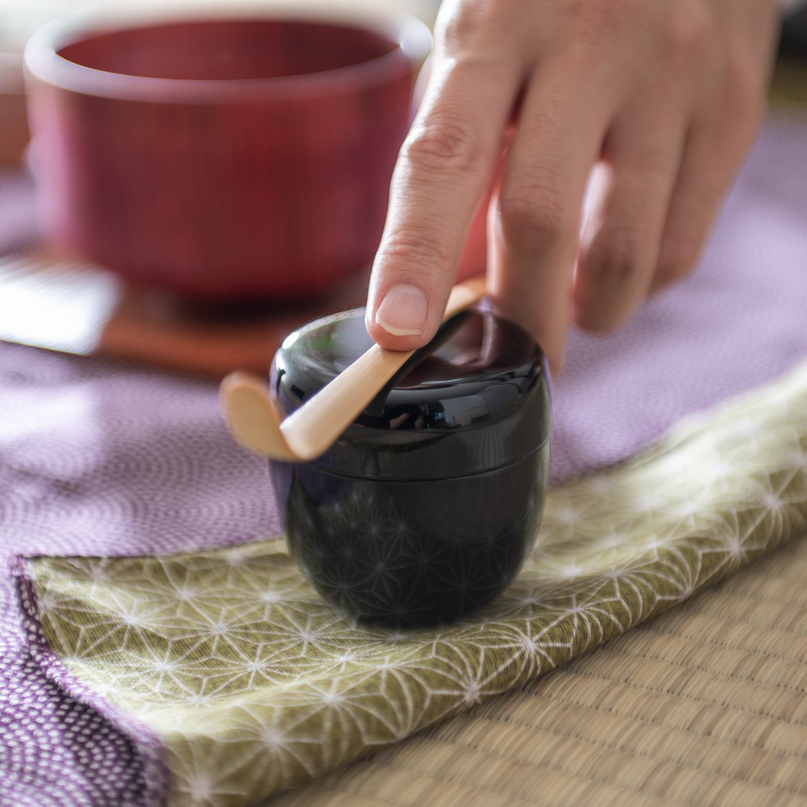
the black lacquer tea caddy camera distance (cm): 33.2
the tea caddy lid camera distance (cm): 33.0
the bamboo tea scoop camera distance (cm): 30.6
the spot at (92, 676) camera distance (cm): 34.5
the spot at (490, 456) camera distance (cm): 33.7
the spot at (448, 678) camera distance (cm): 33.7
